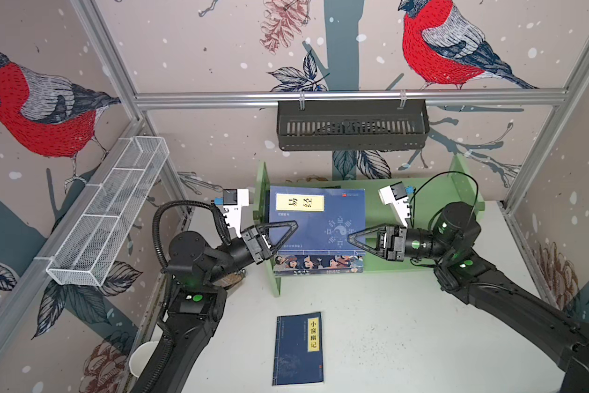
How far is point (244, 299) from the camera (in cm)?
99.3
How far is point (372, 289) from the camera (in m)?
0.996
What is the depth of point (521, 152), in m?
1.105
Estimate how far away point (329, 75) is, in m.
0.931
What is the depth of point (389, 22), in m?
0.838
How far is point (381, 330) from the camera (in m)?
0.929
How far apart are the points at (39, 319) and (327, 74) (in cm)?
86.2
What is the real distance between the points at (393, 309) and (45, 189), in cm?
86.1
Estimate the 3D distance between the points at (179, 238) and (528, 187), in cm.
112.6
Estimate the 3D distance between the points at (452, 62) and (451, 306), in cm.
66.7
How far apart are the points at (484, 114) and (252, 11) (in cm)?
69.1
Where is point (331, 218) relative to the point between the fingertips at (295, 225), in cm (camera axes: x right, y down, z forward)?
7.0, -1.4, 0.2
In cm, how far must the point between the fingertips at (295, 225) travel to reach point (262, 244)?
7.7
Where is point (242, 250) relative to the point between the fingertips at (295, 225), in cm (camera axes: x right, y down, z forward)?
-8.9, 4.7, -5.0
